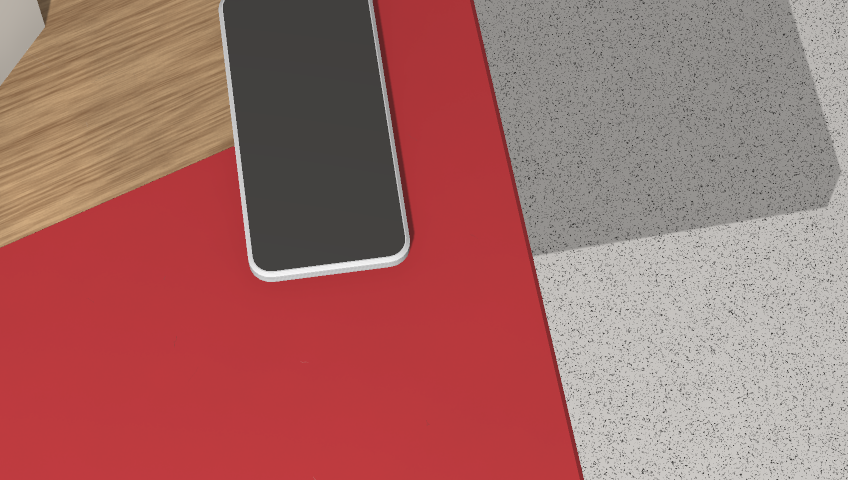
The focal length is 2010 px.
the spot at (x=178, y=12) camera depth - 35 in
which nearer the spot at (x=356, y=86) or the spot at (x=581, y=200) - The spot at (x=356, y=86)
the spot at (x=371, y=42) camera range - 35 in
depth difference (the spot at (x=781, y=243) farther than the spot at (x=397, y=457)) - 39 in
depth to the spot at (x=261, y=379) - 32 in
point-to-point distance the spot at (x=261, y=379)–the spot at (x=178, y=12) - 7 in
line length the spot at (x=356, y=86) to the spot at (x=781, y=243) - 39 in
